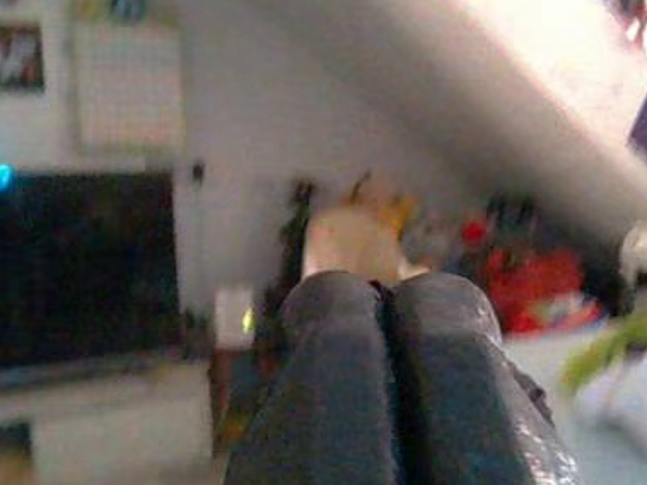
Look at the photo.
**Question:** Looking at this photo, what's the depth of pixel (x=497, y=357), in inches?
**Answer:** 2.9 in.

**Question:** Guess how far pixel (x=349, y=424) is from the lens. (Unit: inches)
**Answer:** 2.4 in.

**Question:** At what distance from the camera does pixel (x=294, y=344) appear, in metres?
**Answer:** 0.078 m.

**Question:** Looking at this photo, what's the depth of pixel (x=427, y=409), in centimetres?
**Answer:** 6.4 cm.

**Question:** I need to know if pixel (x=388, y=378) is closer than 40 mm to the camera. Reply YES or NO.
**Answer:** NO.

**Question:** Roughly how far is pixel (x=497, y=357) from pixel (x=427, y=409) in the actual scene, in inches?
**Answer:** 0.5 in.

